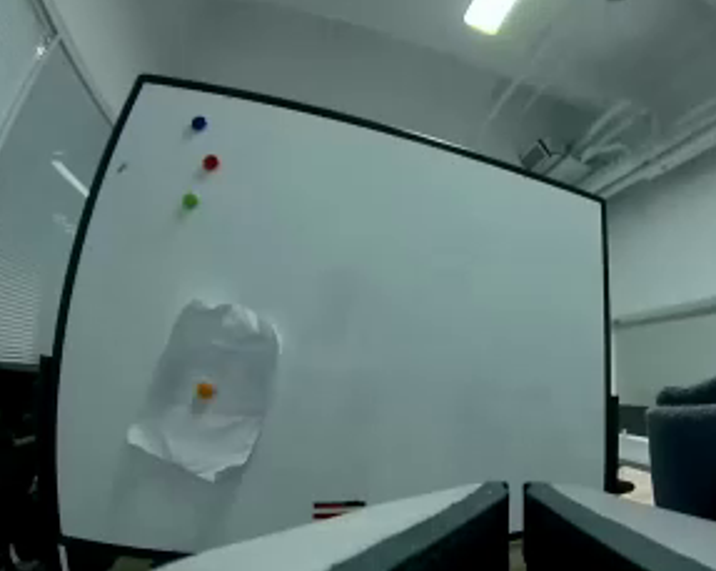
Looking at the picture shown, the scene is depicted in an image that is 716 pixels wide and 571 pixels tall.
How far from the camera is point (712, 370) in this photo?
168.7 centimetres

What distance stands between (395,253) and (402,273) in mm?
44

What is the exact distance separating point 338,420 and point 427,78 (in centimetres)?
308.3

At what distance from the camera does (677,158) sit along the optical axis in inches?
73.03

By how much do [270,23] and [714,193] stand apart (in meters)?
3.605

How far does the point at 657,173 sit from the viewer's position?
2.064 m

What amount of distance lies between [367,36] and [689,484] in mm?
3596

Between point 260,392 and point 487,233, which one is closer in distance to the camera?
point 260,392

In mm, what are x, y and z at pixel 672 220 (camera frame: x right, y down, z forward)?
(2246, -538, 2090)

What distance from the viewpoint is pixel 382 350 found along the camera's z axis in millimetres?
735

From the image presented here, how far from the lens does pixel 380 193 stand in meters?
0.804

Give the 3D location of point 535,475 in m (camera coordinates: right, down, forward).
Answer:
(0.369, 0.434, 0.716)

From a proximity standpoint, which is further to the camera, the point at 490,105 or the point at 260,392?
the point at 490,105

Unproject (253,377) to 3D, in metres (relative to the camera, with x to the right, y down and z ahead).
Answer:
(-0.188, 0.158, 0.688)

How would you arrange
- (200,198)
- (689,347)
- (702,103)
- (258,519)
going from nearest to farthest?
(258,519)
(200,198)
(702,103)
(689,347)

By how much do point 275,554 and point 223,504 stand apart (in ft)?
2.264

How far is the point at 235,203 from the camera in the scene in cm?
75.5

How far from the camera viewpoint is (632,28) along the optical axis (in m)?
1.845

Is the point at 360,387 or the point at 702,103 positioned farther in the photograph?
the point at 702,103

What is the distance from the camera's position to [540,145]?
9.166 feet

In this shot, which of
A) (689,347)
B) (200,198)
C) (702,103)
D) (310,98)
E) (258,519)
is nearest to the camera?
(258,519)

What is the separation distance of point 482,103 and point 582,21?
1.123 m

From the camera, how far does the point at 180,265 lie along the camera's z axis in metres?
0.717
